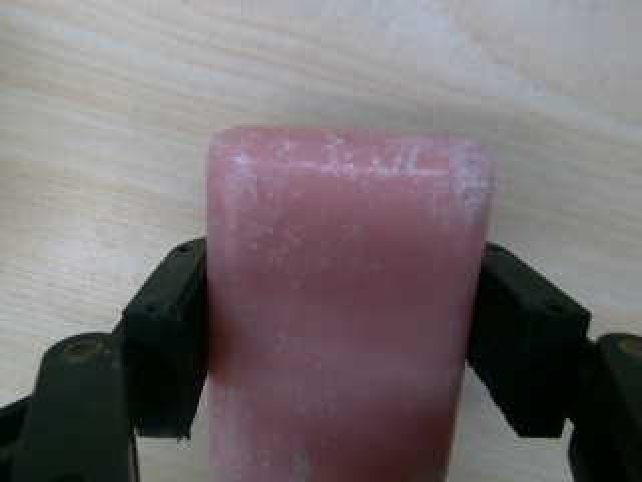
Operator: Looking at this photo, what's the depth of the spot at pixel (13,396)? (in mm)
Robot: about 136 mm
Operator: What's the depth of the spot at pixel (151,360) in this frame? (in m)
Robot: about 0.067 m
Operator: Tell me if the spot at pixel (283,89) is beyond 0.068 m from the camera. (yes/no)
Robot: yes
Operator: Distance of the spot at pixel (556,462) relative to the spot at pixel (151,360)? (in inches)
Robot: about 4.4 in
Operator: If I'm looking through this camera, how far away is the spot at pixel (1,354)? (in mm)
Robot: about 134 mm
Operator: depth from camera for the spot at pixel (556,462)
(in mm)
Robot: about 120 mm
